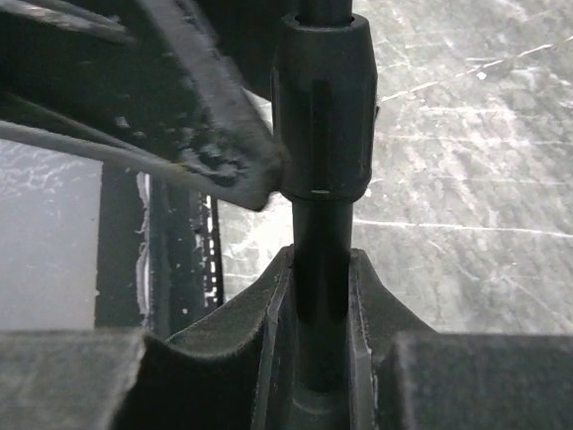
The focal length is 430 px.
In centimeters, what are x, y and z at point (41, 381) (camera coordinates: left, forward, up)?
(1.8, 3.4, -1.2)

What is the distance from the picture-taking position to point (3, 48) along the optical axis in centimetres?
8.6

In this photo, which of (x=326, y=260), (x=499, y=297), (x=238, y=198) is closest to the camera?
(x=238, y=198)

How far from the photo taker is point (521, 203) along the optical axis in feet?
0.976

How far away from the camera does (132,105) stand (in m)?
0.082

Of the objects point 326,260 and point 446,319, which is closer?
point 326,260

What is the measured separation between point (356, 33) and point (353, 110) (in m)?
0.016

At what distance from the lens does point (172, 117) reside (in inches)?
3.15

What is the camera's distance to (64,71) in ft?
0.277

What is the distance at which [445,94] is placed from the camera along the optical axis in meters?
0.354

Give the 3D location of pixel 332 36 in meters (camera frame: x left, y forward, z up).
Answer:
(-0.009, 0.084, 0.036)

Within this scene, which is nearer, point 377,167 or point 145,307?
point 377,167

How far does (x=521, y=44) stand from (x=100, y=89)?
1.231 feet

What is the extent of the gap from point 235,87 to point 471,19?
38.3cm

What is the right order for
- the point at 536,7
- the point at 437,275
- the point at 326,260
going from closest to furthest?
the point at 326,260 → the point at 437,275 → the point at 536,7

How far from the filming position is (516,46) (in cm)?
34.6

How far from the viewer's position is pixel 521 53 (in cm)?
34.2

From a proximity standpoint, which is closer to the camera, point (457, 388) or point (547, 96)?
point (457, 388)

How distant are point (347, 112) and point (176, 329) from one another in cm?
31.4

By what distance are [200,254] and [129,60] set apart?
316 millimetres

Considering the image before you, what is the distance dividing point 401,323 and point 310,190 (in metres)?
0.037

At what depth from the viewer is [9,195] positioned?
503mm

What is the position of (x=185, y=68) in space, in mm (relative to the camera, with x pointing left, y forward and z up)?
(17, 75, 25)
